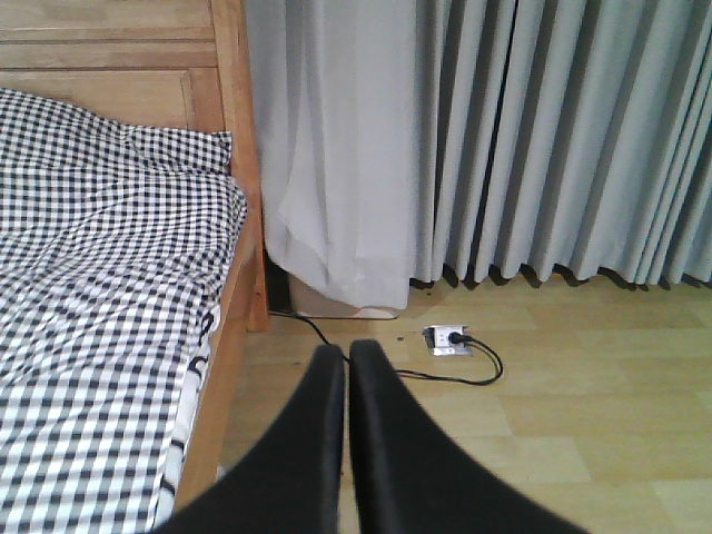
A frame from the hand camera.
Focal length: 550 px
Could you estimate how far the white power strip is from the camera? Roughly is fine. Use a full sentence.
The camera is separated from the white power strip by 148 cm.
